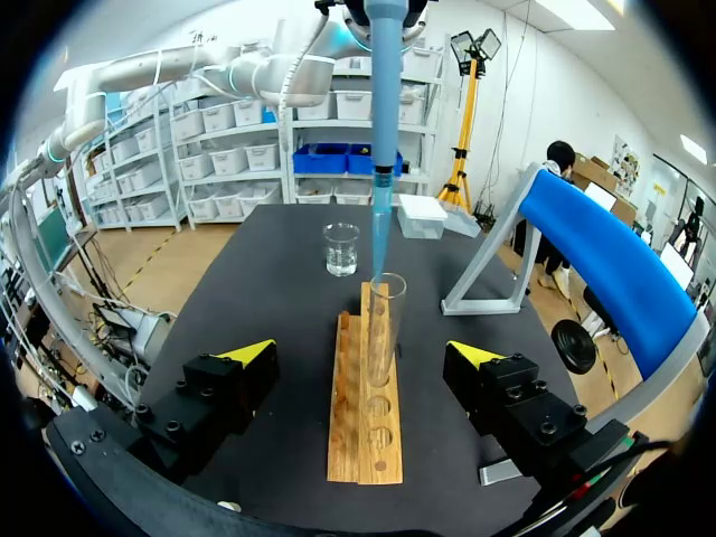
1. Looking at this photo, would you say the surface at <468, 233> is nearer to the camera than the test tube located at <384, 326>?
No
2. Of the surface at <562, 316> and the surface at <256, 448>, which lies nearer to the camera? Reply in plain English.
Should be the surface at <256, 448>.
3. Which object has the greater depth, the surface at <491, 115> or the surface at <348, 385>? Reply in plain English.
It would be the surface at <491, 115>.
